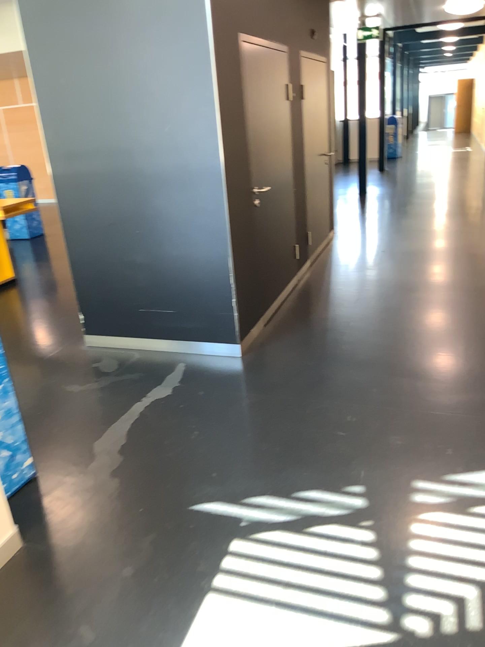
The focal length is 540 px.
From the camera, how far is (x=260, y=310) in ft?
13.9

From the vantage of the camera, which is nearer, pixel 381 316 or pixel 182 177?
pixel 182 177

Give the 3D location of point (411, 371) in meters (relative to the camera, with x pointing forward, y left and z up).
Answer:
(3.22, -1.02, -0.33)

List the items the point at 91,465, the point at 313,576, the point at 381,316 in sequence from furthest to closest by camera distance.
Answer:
the point at 381,316
the point at 91,465
the point at 313,576

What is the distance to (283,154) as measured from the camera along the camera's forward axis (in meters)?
4.80

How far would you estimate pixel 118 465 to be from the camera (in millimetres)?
2578

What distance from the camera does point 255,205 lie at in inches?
160

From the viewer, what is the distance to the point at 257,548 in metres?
2.01

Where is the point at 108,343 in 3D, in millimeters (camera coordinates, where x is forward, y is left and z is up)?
(3863, 957, -197)

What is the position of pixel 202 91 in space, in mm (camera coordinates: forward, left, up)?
(3006, 220, 1264)

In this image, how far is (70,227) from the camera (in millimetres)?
3607

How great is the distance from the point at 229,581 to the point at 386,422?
48.1 inches

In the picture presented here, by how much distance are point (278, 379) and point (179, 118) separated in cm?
165

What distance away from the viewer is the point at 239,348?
3703mm

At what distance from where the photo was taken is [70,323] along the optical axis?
14.6ft

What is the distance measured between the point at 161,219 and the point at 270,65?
1.89m

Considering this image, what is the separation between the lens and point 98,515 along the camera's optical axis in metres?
2.25

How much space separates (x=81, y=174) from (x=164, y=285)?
2.91 ft

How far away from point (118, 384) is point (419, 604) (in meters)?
2.19

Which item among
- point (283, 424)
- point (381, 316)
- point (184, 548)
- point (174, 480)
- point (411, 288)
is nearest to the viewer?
point (184, 548)

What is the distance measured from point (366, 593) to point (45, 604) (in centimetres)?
110

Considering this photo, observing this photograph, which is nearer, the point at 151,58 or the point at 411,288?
the point at 151,58
